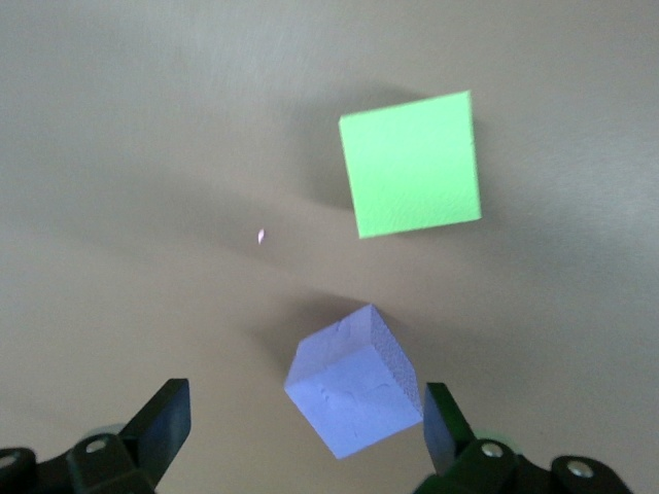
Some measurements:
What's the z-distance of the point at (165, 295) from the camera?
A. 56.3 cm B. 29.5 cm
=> B.
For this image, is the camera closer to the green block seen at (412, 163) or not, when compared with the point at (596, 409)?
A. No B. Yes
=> B.
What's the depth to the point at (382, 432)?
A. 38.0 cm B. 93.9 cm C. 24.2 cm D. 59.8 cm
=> C.
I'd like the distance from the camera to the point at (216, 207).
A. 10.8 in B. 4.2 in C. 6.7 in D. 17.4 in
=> A.
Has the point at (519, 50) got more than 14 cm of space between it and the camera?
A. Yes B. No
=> A.
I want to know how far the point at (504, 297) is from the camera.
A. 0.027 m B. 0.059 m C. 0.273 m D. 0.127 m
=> C.
